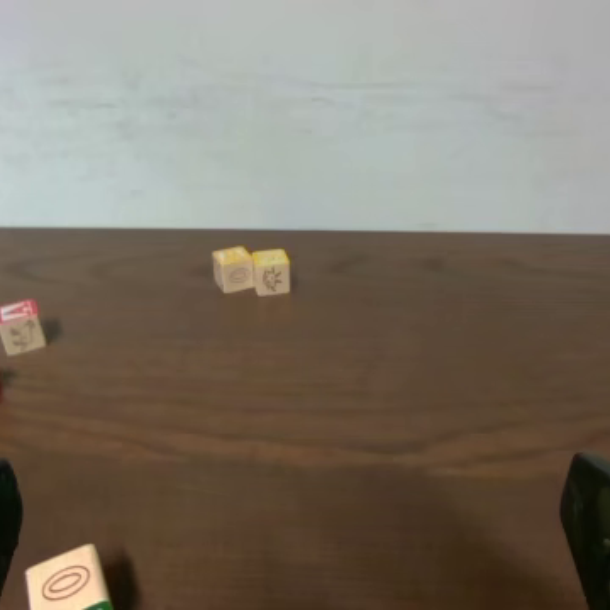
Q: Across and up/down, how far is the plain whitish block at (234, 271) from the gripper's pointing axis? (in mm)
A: Move the gripper 42 millimeters to the left and 103 millimeters down.
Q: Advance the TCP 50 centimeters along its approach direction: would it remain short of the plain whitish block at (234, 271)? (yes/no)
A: No
